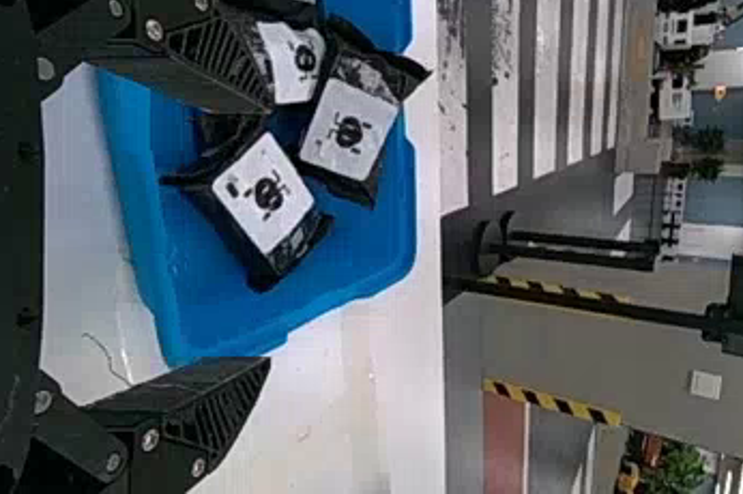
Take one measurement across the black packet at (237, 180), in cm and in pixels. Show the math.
True span: about 10.8 cm
Edges: (200, 137), (302, 256)
Span in pixels = sqrt((302 - 200)^2 + (256 - 137)^2) = 157 px
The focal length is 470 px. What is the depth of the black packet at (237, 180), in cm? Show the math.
Depth = focal length * true span / span in pixels = 470 * 10.8 / 157 = 32.3 cm
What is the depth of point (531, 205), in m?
3.35
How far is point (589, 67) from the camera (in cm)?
444.0
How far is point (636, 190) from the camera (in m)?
8.11
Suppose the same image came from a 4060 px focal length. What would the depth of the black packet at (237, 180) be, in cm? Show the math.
Depth = focal length * true span / span in pixels = 4060 * 10.8 / 157 = 279.3 cm
